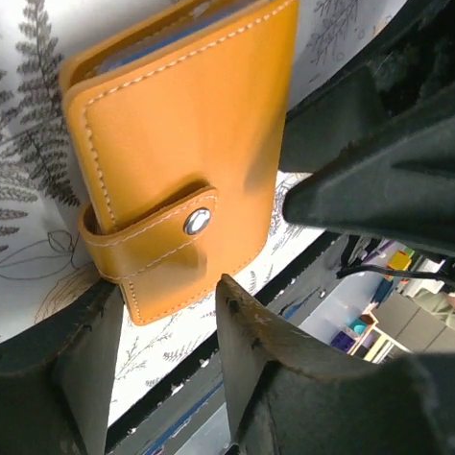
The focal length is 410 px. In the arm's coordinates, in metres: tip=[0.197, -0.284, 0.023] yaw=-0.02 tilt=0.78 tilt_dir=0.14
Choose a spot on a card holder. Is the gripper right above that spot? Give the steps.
Card holder: at (174, 104)
Where the gripper would land: (165, 280)
Gap right in the image ≈ -0.001 m
Gap up in the image ≈ 0.071 m
Image right, in the arm's axes = (cos(yaw), sin(yaw)) = (cos(-0.02), sin(-0.02)) = (1.000, -0.020)
Image up, in the arm's axes = (-sin(yaw), cos(yaw)) = (0.020, 1.000)
Move = gap right × image right + gap up × image up = -0.001 × (1.000, -0.020) + 0.071 × (0.020, 1.000) = (0.000, 0.071) m
Target = tip + move = (0.197, -0.284) + (0.000, 0.071) = (0.197, -0.213) m
Distance to move = √(0.000² + 0.071²) = 0.071 m
Lined up (within 0.02 m)? 0.071 ≥ 0.02, so no
